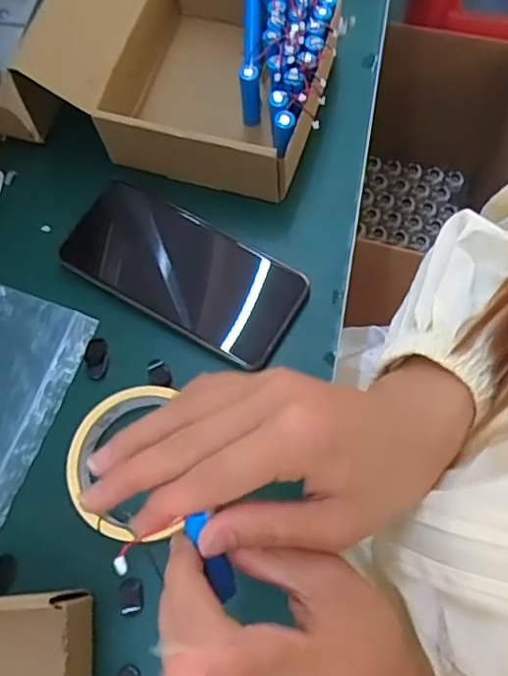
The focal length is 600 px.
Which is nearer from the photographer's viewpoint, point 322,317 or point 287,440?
point 287,440

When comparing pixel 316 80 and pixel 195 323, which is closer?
pixel 316 80

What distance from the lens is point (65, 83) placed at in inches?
16.05

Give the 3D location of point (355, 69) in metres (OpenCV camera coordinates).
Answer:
(0.082, -0.214, 0.475)

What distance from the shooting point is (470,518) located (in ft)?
0.717

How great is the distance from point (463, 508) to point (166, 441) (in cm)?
11.7

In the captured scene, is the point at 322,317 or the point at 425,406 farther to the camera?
the point at 322,317

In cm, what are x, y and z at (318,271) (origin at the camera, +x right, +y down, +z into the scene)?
(4.6, -4.7, 42.5)

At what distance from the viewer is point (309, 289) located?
16.46 inches

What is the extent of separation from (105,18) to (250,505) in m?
0.364

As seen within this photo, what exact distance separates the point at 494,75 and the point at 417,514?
0.914 meters

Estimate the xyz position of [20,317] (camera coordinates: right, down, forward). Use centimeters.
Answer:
(-16.0, -1.4, 42.6)

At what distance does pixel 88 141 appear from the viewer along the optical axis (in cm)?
46.7

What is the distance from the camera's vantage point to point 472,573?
21.6 cm

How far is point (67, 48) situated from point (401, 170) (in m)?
0.903

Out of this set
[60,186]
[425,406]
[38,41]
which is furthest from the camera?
[60,186]

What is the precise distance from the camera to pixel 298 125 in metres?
0.396

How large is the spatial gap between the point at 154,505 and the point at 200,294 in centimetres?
84.2

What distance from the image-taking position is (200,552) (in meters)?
0.227

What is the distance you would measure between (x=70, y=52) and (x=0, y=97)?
100 millimetres

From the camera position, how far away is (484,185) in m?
1.163

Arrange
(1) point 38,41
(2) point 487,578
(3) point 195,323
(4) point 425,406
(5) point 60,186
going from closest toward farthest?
(2) point 487,578 → (4) point 425,406 → (1) point 38,41 → (5) point 60,186 → (3) point 195,323

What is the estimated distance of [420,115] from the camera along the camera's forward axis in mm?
1040
